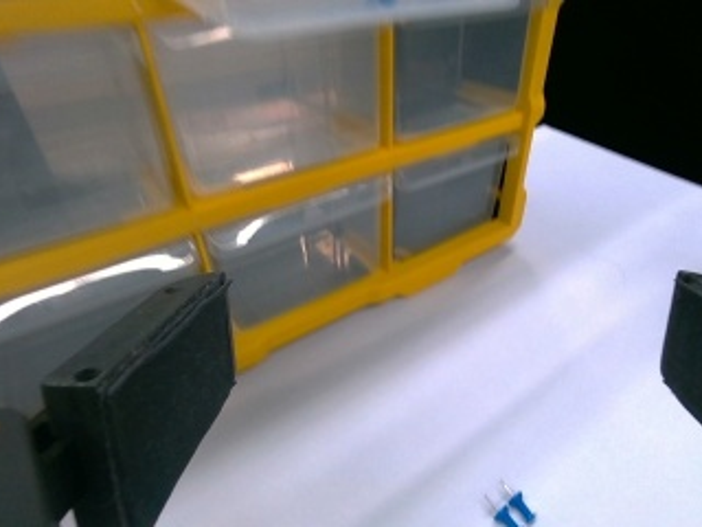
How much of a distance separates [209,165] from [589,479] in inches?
9.96

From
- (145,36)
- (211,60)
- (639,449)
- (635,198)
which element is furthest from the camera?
(635,198)

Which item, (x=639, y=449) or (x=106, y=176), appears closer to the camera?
(x=106, y=176)

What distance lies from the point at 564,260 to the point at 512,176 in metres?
0.09

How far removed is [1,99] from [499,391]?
278 mm

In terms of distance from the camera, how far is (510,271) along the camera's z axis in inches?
15.01

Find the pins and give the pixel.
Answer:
[507,508]

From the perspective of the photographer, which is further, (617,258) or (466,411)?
(617,258)

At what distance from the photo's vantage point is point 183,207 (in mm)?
238

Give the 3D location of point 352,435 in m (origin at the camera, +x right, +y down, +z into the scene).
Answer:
(0.001, 0.098, 0.271)

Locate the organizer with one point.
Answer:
(259, 198)

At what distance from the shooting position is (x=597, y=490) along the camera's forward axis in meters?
0.24

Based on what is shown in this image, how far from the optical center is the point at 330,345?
326mm

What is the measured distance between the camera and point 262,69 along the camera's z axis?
230mm

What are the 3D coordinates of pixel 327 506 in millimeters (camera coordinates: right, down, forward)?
(-11, 122, 241)

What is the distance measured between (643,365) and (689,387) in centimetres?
25.8

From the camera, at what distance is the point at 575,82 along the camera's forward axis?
3.488 feet

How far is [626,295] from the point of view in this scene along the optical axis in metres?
0.35

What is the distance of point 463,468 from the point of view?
251 mm
